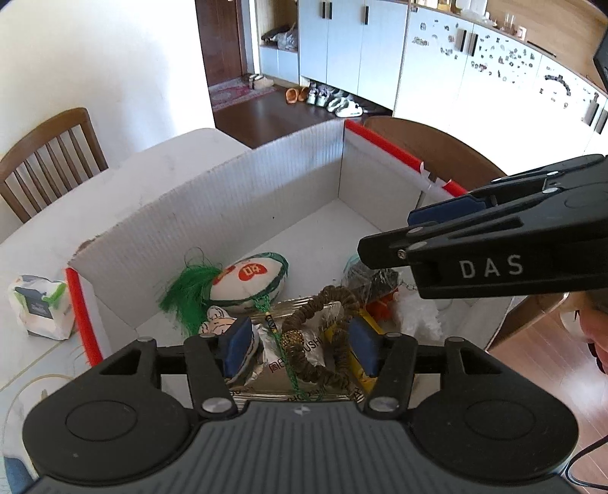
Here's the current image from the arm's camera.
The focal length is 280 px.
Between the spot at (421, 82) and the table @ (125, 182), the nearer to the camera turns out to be the table @ (125, 182).
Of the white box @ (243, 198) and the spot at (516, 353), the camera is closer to the white box @ (243, 198).
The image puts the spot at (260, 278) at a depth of twenty-one centimetres.
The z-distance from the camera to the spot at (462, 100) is one hundred twenty-nine centimetres.
